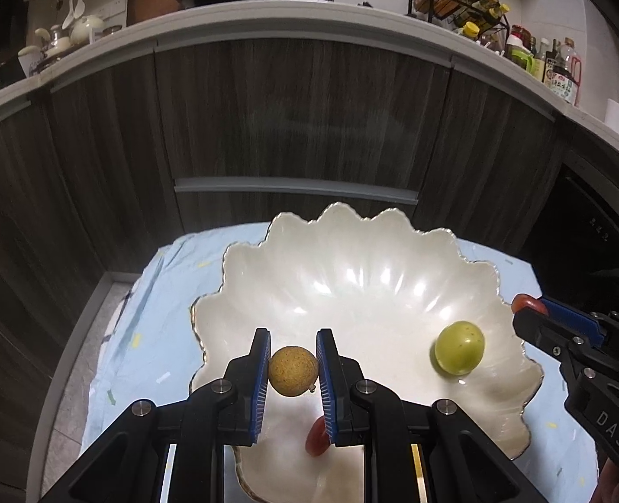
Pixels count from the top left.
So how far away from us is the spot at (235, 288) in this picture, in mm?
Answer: about 204 mm
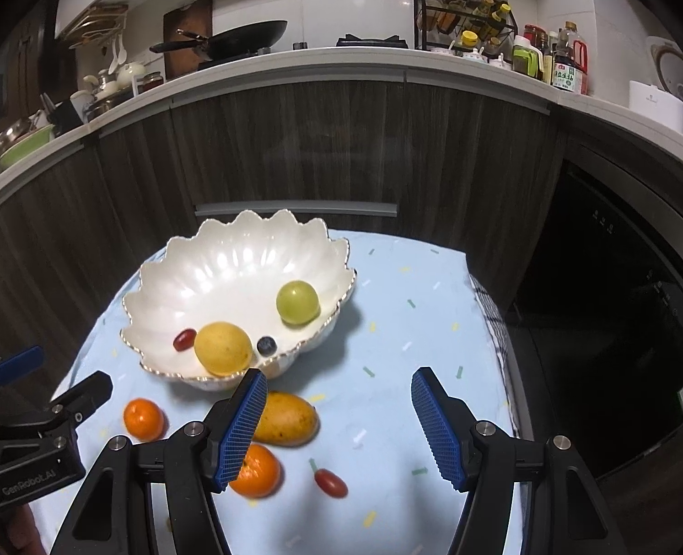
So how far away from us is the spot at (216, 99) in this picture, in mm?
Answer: about 539 mm
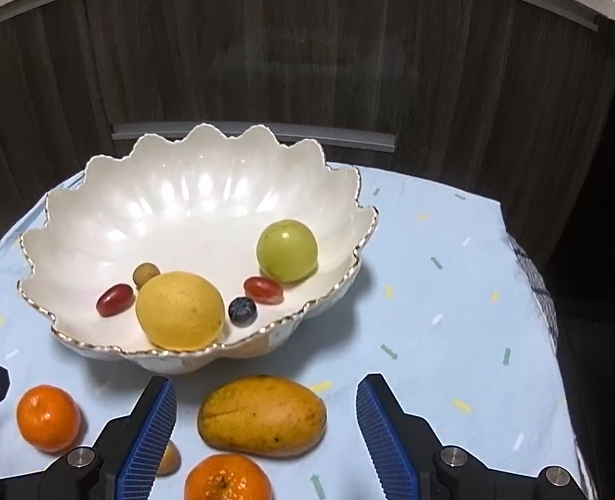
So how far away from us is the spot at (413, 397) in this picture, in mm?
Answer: about 234 mm
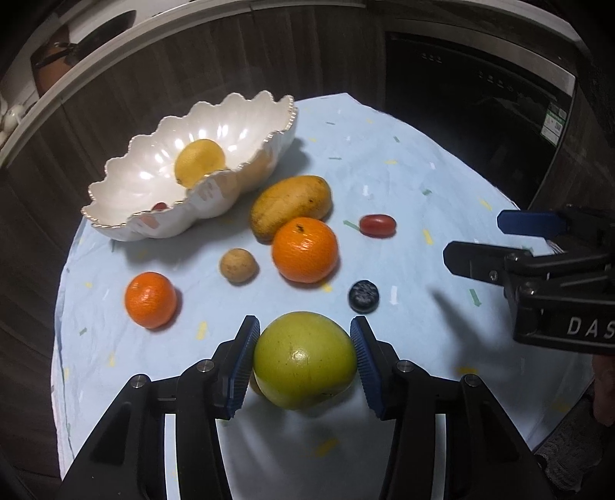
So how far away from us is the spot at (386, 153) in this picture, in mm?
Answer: about 253 mm
